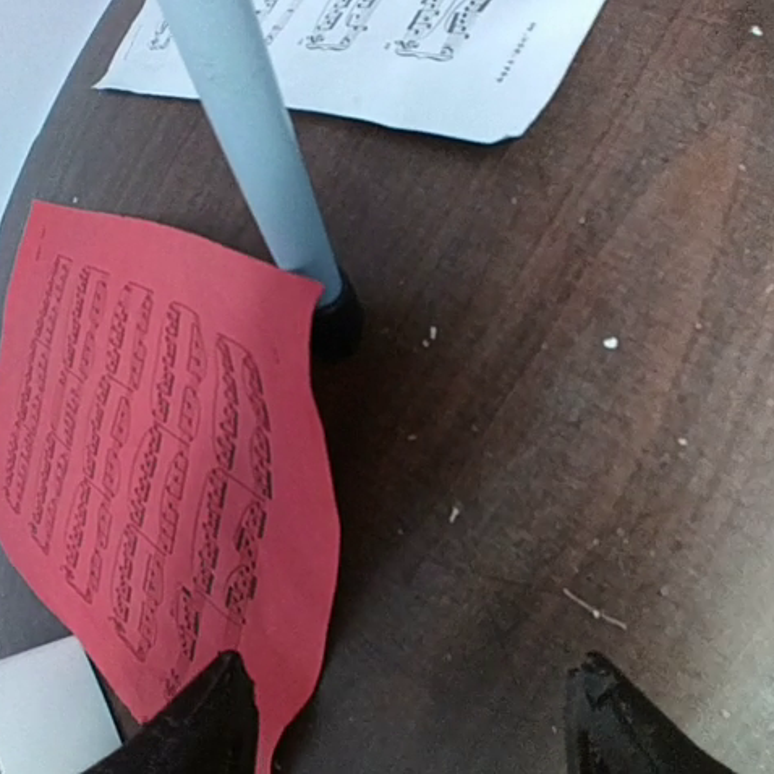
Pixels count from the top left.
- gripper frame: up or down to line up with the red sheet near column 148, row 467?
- Down
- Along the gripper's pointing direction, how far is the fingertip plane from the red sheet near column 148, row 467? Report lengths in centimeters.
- 11.1 cm
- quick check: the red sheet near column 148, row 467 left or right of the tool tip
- Left
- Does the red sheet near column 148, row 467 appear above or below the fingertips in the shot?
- Above
